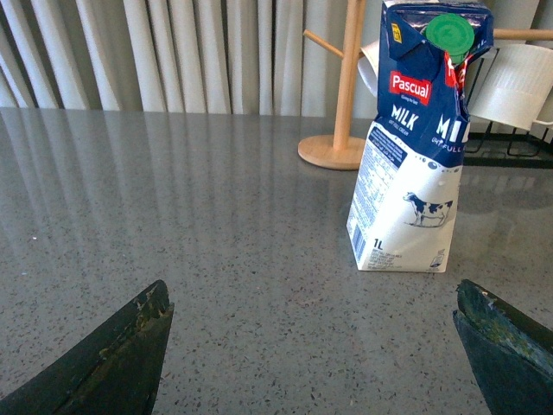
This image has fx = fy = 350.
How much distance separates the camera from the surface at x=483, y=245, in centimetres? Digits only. 33.1
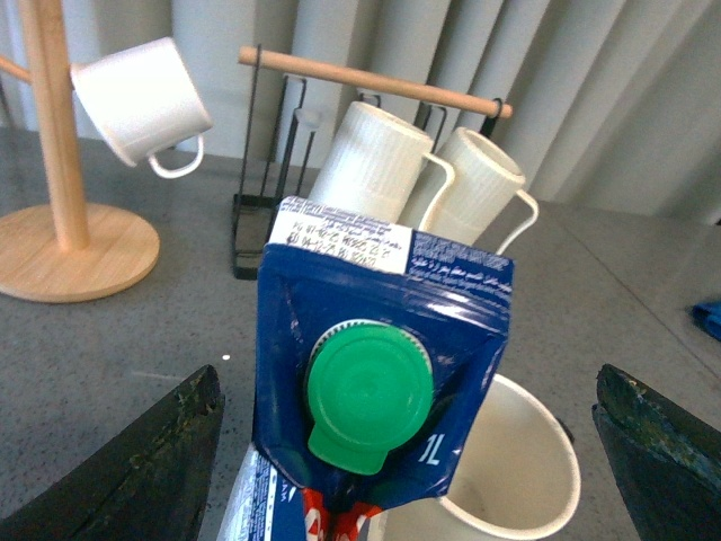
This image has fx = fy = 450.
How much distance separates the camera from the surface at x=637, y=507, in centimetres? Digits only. 8.5
